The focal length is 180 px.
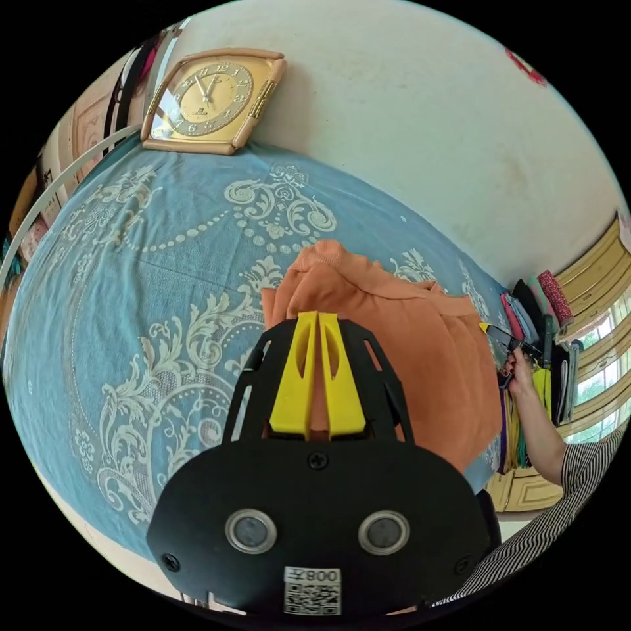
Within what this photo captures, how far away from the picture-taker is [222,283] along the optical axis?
22.4 centimetres

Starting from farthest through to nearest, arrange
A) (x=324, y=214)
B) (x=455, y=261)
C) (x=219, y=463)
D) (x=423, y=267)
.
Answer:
(x=455, y=261) → (x=423, y=267) → (x=324, y=214) → (x=219, y=463)

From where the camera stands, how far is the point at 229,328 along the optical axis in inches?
8.18

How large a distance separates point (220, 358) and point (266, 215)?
0.260 m

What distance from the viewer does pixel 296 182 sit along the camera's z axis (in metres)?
0.373

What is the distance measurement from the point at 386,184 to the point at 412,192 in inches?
4.40

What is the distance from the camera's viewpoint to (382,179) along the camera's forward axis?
0.525 meters

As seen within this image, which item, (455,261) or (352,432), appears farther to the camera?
(455,261)

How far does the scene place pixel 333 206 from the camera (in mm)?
389

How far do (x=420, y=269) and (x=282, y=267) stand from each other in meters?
0.373

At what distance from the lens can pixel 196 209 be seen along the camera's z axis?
24.8 centimetres

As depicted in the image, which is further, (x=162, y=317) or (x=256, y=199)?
(x=256, y=199)

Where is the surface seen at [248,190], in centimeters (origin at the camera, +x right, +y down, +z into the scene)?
(-14.2, -26.9, 30.9)

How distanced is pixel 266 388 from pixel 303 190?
0.449 m

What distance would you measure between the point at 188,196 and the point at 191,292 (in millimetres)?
220

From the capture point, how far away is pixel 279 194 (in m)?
0.335

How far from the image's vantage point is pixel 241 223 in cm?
27.2

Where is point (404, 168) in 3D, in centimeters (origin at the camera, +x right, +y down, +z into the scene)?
(30.7, -53.7, 47.3)

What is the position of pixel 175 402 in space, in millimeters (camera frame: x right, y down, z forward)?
(-153, 87, 151)

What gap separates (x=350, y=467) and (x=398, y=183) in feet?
2.586

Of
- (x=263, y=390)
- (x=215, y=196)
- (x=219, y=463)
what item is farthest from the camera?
(x=215, y=196)

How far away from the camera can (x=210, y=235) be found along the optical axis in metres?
0.242
